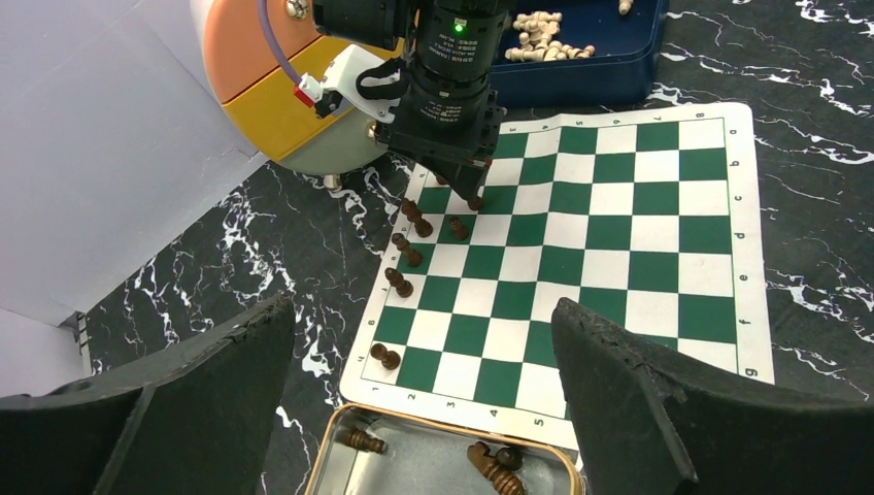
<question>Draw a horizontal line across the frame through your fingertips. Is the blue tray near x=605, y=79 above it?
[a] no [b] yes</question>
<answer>b</answer>
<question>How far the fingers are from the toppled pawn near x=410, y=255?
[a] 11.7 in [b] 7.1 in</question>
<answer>a</answer>
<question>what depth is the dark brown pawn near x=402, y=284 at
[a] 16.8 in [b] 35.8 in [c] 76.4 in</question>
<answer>a</answer>
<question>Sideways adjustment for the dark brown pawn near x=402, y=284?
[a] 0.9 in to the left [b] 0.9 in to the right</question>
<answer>a</answer>
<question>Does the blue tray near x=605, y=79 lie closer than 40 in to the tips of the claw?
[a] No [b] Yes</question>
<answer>b</answer>
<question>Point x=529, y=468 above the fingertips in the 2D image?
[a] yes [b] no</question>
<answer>b</answer>
